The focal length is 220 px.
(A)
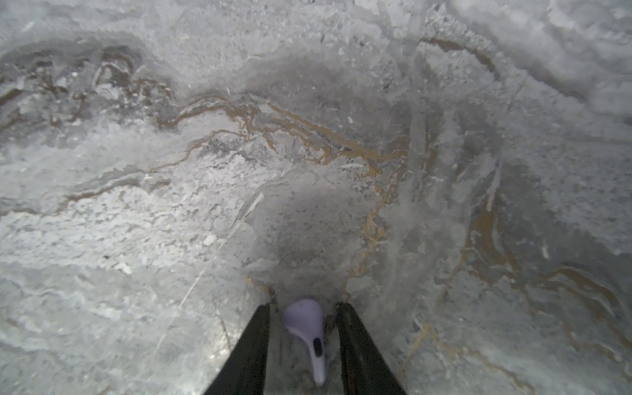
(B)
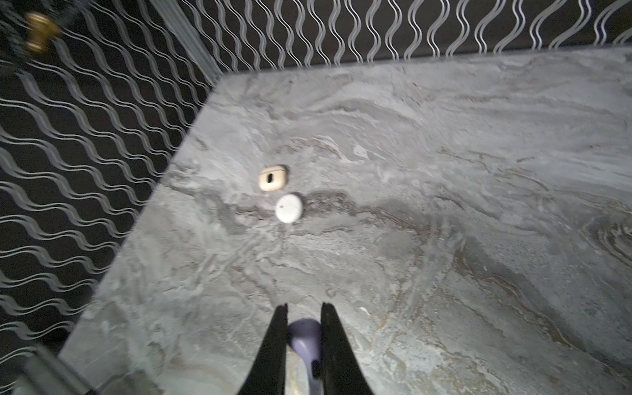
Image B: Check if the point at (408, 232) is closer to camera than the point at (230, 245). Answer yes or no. Yes
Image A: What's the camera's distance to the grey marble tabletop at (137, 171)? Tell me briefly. Depth: 4.0 inches.
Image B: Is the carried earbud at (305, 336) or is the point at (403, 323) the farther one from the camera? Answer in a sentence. I'd go with the point at (403, 323).
